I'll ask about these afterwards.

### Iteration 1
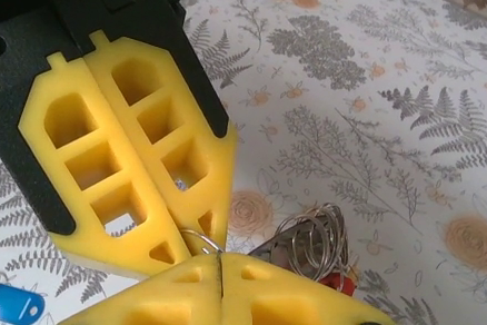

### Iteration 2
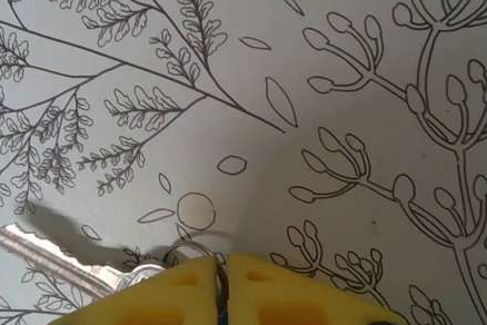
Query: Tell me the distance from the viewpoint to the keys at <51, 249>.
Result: Depth: 109 millimetres.
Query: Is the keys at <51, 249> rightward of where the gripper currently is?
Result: no
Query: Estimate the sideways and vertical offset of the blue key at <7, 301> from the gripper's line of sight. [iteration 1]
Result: 141 millimetres left and 169 millimetres down, roughly.
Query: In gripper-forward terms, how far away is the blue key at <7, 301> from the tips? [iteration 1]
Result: About 141 millimetres.
